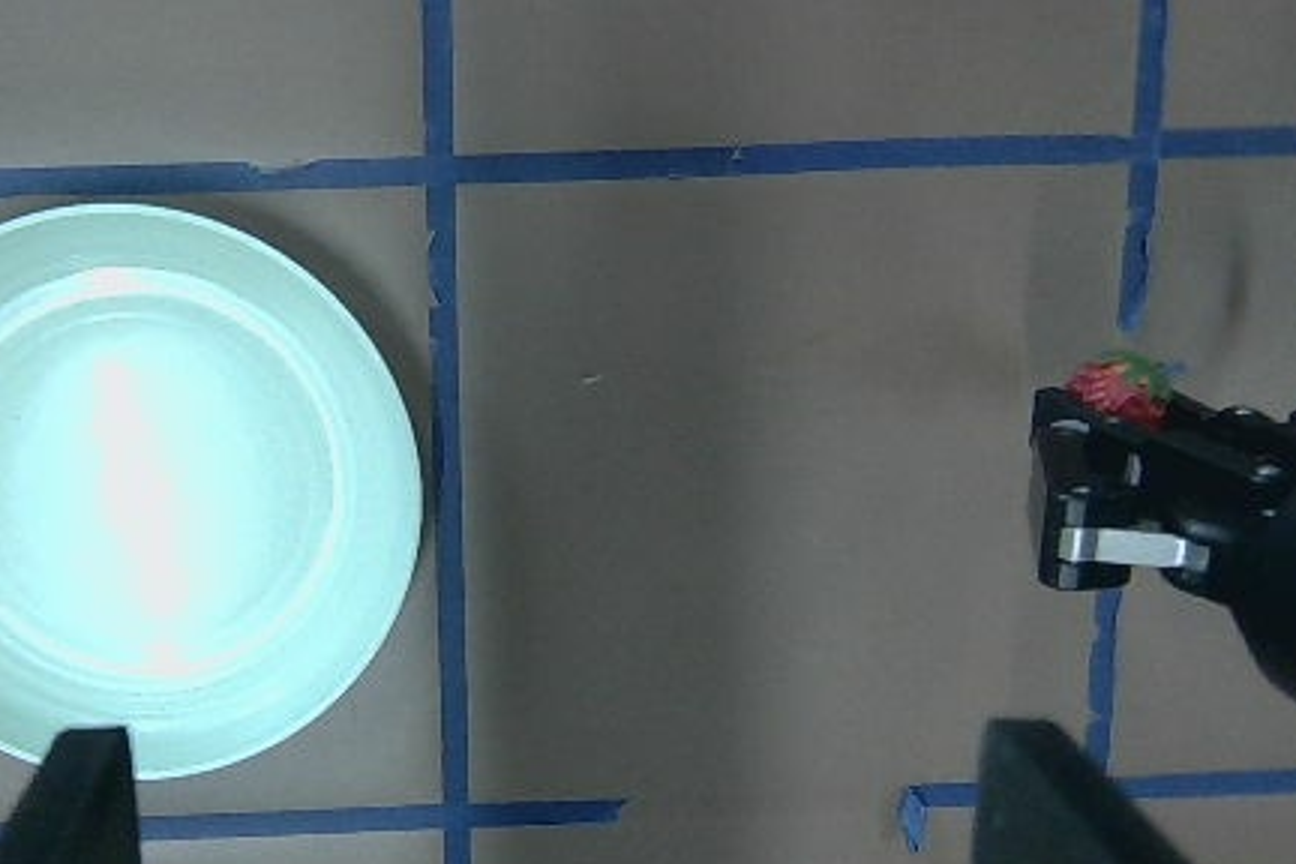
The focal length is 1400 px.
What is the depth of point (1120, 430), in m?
0.390
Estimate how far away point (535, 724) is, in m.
0.512
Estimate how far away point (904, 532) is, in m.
0.500
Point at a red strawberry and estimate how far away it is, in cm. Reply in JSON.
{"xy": [1126, 385], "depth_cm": 42.1}
